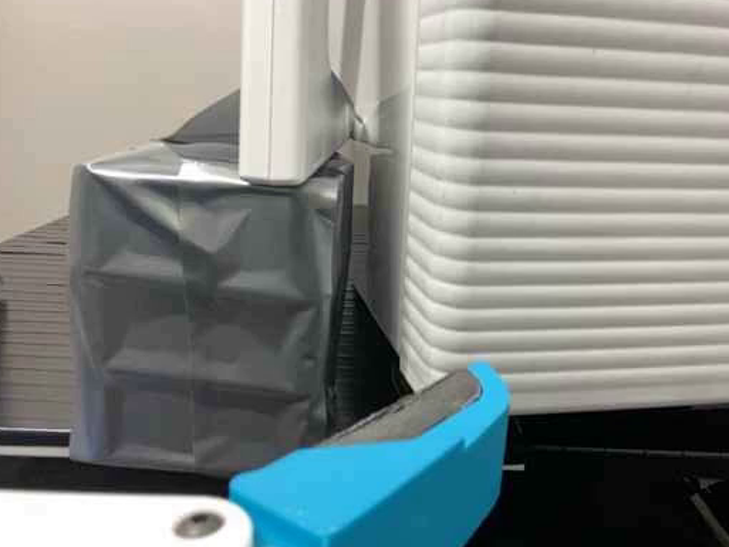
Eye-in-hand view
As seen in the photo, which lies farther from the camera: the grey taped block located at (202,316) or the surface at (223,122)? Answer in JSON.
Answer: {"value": "surface at (223,122)"}
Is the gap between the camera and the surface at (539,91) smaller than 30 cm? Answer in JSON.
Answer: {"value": true}
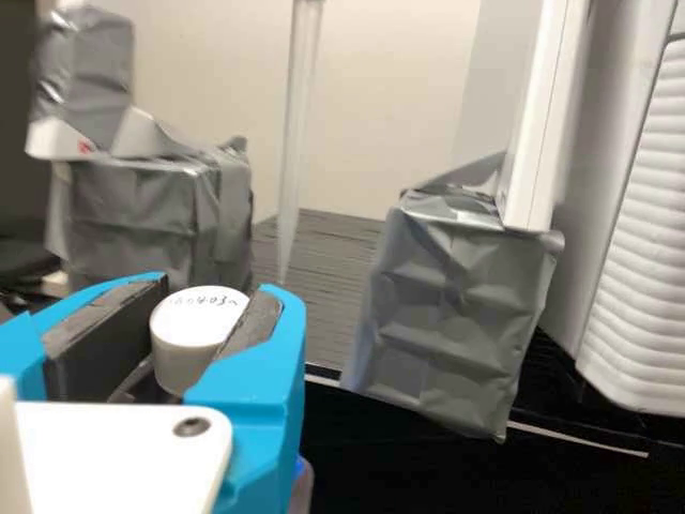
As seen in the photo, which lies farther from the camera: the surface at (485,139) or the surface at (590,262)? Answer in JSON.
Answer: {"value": "surface at (485,139)"}
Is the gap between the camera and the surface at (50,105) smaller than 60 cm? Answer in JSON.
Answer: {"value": true}
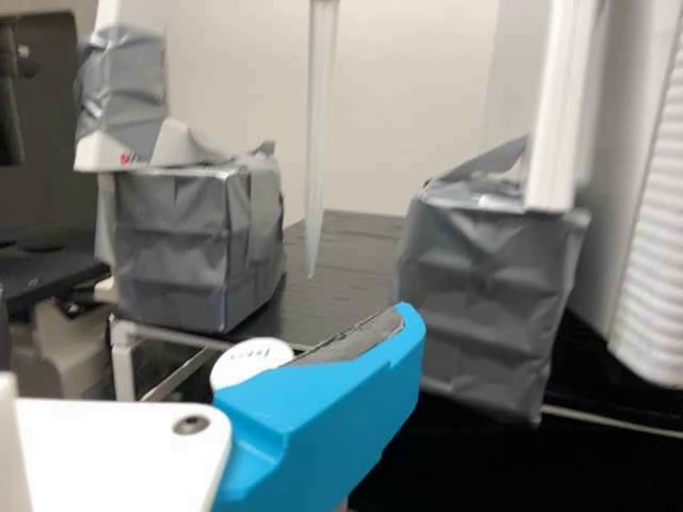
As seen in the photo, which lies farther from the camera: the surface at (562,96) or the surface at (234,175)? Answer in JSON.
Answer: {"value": "surface at (234,175)"}
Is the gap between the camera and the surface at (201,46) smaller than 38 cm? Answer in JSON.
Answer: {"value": false}
